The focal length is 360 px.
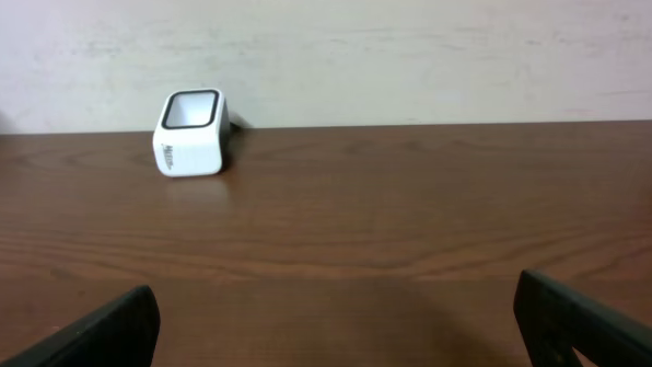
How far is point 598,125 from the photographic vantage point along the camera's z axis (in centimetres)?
56.3

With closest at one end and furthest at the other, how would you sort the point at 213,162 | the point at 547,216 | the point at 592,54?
the point at 547,216, the point at 213,162, the point at 592,54

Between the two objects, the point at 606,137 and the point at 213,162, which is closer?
the point at 213,162

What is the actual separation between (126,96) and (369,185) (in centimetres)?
44.7

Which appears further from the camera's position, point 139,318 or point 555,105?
point 555,105

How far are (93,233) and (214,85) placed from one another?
29.4 cm

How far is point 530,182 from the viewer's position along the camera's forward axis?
0.435 meters

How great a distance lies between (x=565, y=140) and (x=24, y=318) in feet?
2.216

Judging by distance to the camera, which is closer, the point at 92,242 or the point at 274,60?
the point at 92,242

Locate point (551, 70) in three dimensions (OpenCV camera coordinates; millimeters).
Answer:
(340, -170, 527)

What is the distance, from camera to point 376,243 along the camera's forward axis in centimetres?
35.5

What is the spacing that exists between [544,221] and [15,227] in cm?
58.9

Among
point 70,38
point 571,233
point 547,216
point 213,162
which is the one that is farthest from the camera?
point 70,38

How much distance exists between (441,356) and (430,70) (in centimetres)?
42.0

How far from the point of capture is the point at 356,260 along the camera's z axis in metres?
0.338

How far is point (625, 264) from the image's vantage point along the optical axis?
31.6 centimetres

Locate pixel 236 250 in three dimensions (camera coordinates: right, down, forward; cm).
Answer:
(-8.9, 6.7, 35.7)

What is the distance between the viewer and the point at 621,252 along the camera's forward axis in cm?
32.8

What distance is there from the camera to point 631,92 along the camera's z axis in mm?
537

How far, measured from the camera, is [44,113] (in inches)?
24.64

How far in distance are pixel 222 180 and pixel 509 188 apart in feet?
1.190

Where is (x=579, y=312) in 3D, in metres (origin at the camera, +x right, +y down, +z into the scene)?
(0.051, 0.026, 0.071)

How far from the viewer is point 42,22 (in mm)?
543
